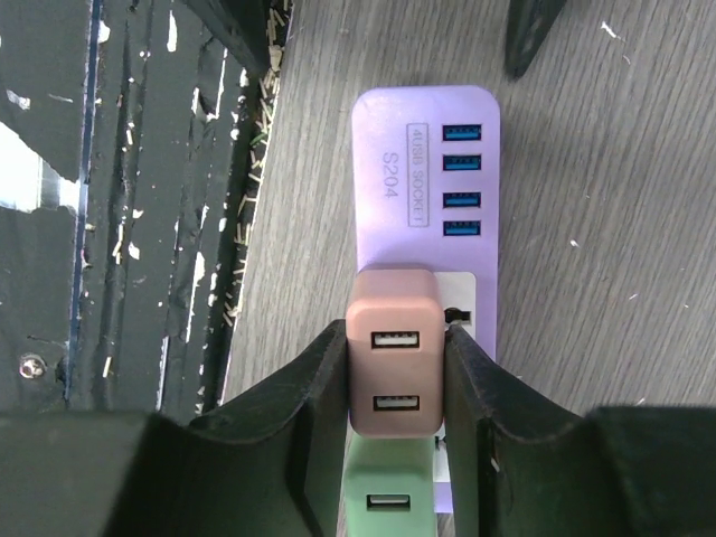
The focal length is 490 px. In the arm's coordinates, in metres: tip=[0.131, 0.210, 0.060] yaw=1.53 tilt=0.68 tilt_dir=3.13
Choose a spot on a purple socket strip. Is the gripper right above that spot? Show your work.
Purple socket strip: at (425, 129)
Going straight down, the gripper lands at: (394, 332)
Offset right in the picture ~ 0.009 m
Offset up in the picture ~ 0.062 m
Picture right, in the arm's axes = (cos(yaw), sin(yaw)) = (cos(1.53), sin(1.53)) = (0.041, 0.999)
Picture up, in the arm's axes = (-sin(yaw), cos(yaw)) = (-0.999, 0.041)
Move = offset right * picture right + offset up * picture up = 0.009 * (0.041, 0.999) + 0.062 * (-0.999, 0.041) = (-0.062, 0.012) m
Target = tip + move = (0.131, 0.210) + (-0.062, 0.012) = (0.069, 0.222) m
Length of the move = sqrt((-0.062)**2 + 0.012**2) = 0.063 m
Lined up (within 0.02 m)? 0.063 >= 0.02, so no
